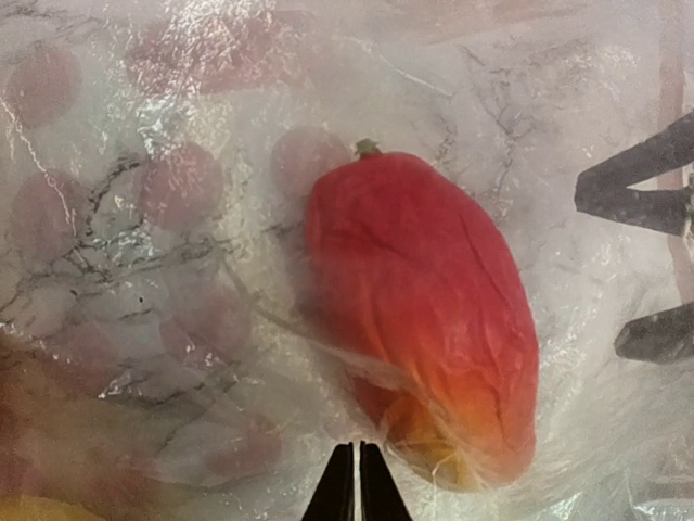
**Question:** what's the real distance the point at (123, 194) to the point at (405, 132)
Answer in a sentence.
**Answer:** They're about 93 mm apart.

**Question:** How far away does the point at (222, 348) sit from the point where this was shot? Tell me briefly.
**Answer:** Roughly 99 mm.

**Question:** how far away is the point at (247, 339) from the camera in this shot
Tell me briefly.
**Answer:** Depth: 102 mm.

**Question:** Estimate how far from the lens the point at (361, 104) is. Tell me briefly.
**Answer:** Estimated at 115 mm.

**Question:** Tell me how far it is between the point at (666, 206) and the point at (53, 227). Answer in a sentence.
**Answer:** It comes to 200 mm.

